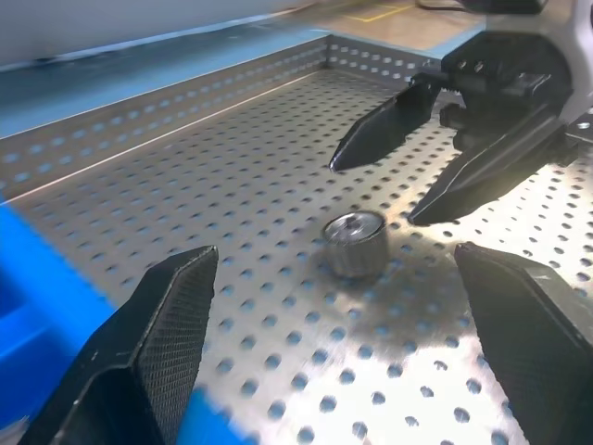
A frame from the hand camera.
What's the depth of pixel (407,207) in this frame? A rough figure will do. Around 10 in
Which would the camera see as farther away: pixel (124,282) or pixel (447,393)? Pixel (124,282)
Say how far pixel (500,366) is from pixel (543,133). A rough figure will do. Around 5 in
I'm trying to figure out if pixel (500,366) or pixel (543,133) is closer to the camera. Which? Pixel (500,366)
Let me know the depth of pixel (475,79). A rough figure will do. Around 7 in
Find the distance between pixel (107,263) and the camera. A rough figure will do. Around 8 in
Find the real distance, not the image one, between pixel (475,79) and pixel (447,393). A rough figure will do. Around 6 in
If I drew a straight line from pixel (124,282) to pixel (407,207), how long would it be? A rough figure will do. Around 7 in
